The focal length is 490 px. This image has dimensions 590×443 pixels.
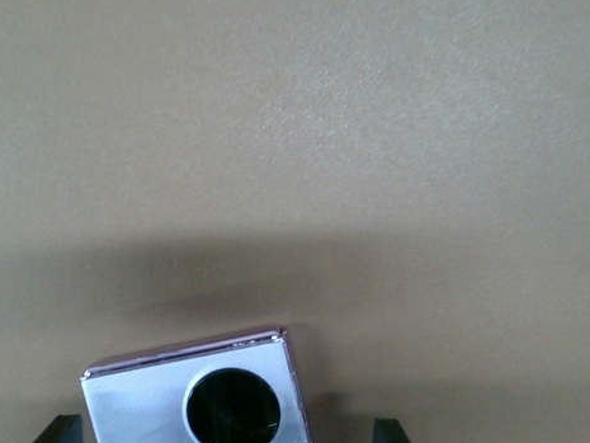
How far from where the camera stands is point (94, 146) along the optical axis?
174 millimetres

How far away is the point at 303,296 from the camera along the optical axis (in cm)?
17.7

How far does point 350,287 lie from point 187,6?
113 mm

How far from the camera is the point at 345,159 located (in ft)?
0.569

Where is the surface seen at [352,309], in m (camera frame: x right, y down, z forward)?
(0.020, 0.032, 0.177)

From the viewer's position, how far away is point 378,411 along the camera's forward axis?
0.180 metres

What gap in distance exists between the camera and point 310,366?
180mm

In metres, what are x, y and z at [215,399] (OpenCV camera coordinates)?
(-0.027, 0.061, 0.164)

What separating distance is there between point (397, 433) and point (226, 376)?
0.193ft

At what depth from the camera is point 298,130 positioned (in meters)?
0.173

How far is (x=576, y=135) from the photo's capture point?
0.172 meters

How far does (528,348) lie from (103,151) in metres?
0.167

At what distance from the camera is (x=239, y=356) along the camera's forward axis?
163 mm

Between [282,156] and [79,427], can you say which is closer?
[79,427]

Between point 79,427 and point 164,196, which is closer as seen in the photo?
point 79,427

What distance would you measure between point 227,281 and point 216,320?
0.016 m

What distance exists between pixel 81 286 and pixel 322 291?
9.0 cm

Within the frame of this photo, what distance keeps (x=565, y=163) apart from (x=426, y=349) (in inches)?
3.12

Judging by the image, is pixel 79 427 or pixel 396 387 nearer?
pixel 79 427

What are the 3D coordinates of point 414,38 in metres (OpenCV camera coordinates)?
(0.040, -0.061, 0.171)

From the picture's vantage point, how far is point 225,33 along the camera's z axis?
17.1 centimetres
